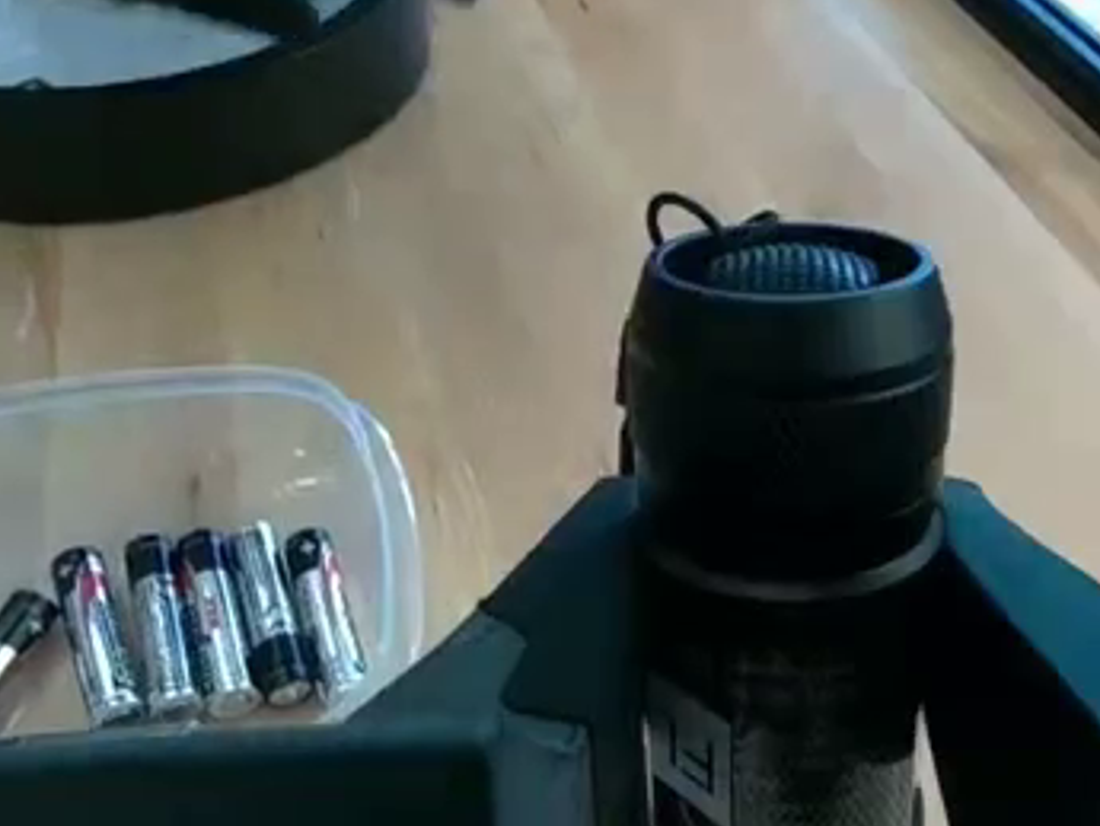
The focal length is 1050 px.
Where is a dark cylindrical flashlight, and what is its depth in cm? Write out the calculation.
Pixel: (789, 365)
Opposite edges: (645, 574), (923, 574)
Size in pixels = 923 − 645 = 278 px
Actual size ≈ 2.3 cm
Distance = focal length × actual size ÷ size in pixels = 1050 × 2.3 ÷ 278 = 8.7 cm
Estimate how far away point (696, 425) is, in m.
0.083
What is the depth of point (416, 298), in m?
0.302
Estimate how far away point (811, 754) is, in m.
0.087
